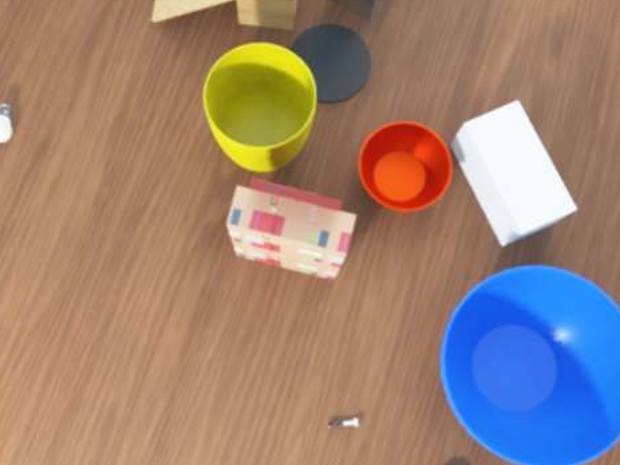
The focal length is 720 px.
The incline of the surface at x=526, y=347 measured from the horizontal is 0 degrees.
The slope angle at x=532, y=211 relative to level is 0 degrees.
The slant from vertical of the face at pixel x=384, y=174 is 90 degrees.
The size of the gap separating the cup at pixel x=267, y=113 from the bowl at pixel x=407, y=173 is 5.2 cm.
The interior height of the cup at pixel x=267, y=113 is 8.5 cm.
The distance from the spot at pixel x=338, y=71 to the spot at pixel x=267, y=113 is 8.5 cm.
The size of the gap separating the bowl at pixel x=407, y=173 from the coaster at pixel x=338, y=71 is 5.7 cm.
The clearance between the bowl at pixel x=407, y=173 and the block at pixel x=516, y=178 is 1.7 cm.
